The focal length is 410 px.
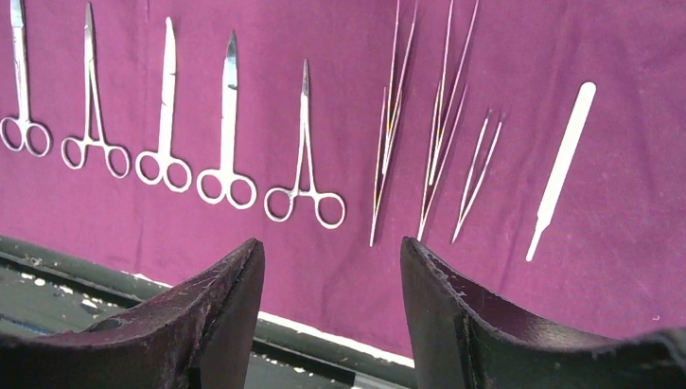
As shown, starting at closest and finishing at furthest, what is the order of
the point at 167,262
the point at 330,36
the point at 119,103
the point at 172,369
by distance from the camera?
the point at 172,369
the point at 330,36
the point at 119,103
the point at 167,262

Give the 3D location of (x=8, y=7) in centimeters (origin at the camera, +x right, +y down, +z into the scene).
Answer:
(-27.9, -15.6, 33.4)

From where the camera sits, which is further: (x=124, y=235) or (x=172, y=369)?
(x=124, y=235)

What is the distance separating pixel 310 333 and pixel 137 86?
25.1 cm

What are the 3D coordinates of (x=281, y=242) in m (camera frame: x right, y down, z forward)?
(-0.051, 0.039, 0.337)

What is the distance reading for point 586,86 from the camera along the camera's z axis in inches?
10.06

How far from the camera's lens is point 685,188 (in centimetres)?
25.8

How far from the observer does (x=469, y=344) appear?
7.4 cm

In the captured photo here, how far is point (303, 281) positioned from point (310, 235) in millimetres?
43

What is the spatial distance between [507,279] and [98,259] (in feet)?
1.189

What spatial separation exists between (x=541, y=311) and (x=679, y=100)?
0.165 meters

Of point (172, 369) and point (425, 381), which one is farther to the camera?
point (425, 381)

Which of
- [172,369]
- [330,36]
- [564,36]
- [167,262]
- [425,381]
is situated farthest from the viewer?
[167,262]

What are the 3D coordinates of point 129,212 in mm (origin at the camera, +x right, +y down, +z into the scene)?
(-191, 16, 363)

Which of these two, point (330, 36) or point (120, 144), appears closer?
point (330, 36)

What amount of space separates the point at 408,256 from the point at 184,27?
0.266 metres

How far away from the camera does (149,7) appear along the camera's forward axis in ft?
1.006

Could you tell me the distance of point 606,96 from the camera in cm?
25.4

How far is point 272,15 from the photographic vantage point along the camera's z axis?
288 mm

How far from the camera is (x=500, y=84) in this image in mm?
267

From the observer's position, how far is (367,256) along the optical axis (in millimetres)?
322

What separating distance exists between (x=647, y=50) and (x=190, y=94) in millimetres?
313

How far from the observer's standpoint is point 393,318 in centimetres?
33.1
